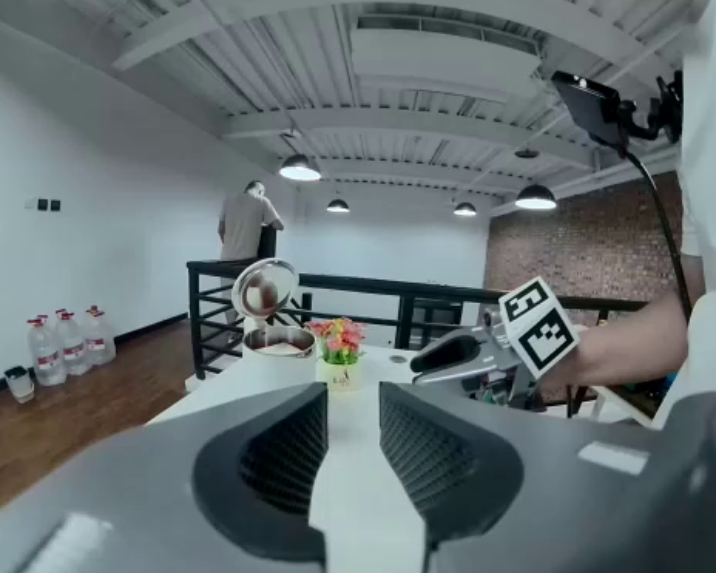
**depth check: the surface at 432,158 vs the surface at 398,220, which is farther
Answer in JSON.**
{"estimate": "surface at 398,220"}

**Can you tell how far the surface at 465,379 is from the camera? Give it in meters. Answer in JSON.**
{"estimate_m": 0.24}

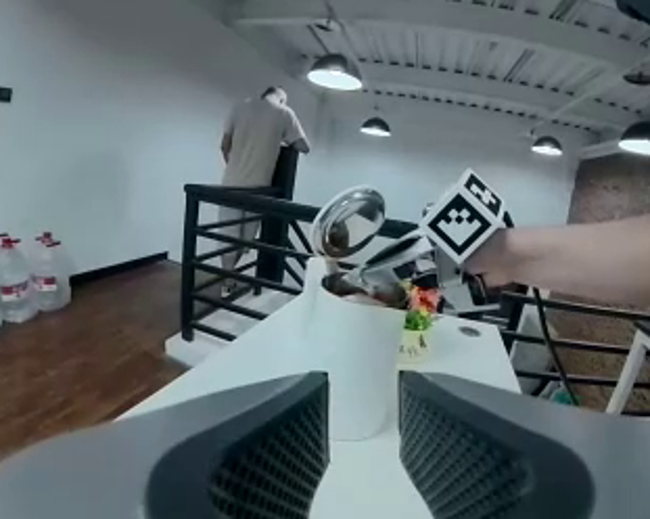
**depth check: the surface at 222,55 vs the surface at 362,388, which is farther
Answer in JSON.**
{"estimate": "surface at 222,55"}

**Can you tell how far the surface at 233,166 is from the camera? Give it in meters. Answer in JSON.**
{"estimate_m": 2.34}

